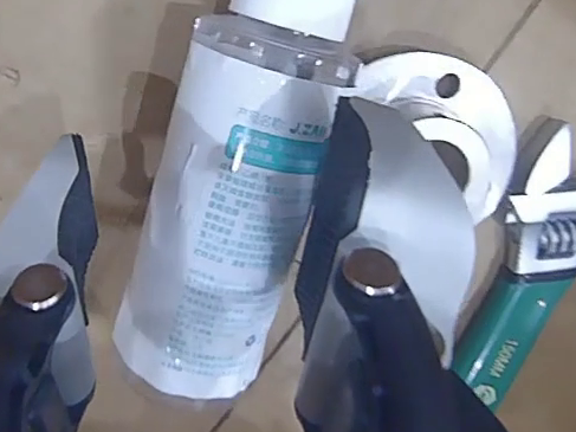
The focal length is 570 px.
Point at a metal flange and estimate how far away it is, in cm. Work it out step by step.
Location: (470, 110)
Opposite edges: (380, 49), (510, 178)
Apparent size = sqrt((510 - 380)**2 + (178 - 49)**2) = 183 px
Real size ~ 4.9 cm
Depth = focal length * real size / apparent size = 570 * 4.9 / 183 = 15.3 cm
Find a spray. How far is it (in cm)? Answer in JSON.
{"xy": [232, 230], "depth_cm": 12.6}
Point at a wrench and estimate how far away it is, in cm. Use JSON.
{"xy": [563, 223], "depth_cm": 15.2}
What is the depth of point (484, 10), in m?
0.147
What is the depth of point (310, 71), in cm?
12.0
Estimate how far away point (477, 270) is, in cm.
16.9
